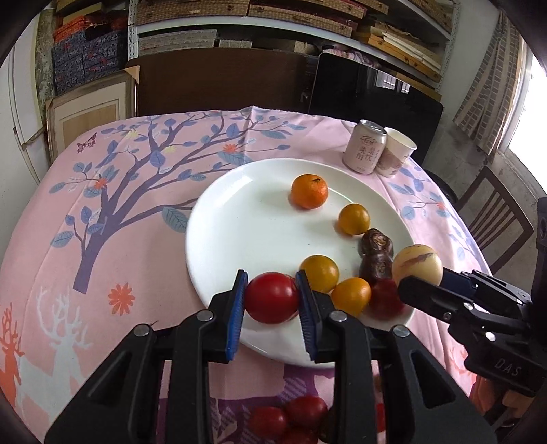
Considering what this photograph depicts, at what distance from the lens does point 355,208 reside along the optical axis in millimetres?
227

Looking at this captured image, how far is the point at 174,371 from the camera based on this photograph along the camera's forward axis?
48 millimetres

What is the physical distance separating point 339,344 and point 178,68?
111.2cm

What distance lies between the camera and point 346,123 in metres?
0.512

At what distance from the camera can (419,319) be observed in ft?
0.609

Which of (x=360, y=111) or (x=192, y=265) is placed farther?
(x=360, y=111)

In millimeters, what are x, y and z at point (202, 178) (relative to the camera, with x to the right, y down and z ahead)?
(-97, -66, 283)

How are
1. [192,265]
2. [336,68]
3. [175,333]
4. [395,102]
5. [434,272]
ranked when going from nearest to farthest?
[175,333], [434,272], [192,265], [336,68], [395,102]

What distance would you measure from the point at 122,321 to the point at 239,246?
14.3cm

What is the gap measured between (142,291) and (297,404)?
168 mm

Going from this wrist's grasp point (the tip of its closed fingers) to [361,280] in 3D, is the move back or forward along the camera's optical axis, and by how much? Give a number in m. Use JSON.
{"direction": "forward", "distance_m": 0.037}

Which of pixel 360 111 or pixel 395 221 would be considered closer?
pixel 395 221

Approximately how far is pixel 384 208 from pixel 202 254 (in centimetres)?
23.5

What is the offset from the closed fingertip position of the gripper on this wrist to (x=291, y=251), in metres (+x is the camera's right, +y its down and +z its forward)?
(0.023, -0.007, 0.090)

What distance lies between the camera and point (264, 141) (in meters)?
0.366

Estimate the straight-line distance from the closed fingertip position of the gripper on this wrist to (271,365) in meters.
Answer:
0.083

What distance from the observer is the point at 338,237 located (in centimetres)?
24.3

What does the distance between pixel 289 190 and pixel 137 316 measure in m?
0.234

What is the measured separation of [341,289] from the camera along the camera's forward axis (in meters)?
0.162

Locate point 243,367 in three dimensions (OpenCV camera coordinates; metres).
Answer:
(-0.022, 0.116, 0.142)

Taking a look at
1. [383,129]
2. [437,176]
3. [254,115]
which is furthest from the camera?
[437,176]

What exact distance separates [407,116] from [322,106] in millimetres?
580

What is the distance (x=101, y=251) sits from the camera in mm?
182

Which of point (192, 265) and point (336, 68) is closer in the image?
point (192, 265)

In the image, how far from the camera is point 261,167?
268 millimetres

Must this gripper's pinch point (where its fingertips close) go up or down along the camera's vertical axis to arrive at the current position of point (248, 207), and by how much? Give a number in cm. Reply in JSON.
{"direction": "up", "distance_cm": 5.6}

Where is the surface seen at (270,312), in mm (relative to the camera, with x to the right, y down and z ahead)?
(0, 44, 98)
